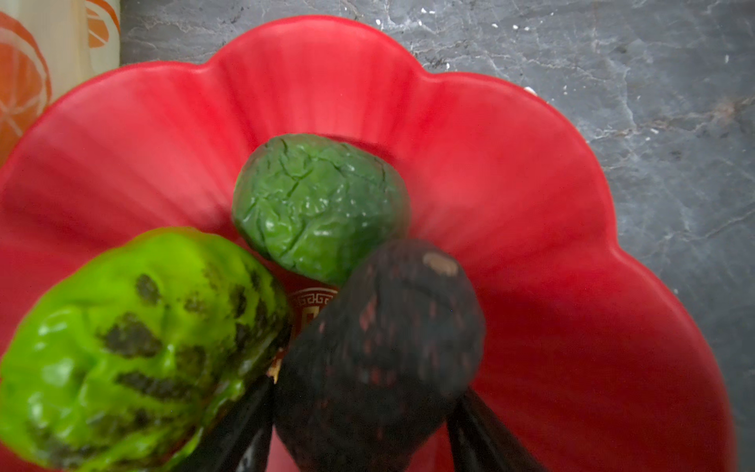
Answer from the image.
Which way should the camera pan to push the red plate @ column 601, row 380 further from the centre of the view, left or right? left
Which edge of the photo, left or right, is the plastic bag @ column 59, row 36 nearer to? left
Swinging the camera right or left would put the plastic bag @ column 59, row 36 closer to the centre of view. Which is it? left
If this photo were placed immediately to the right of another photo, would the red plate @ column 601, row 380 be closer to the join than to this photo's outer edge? no
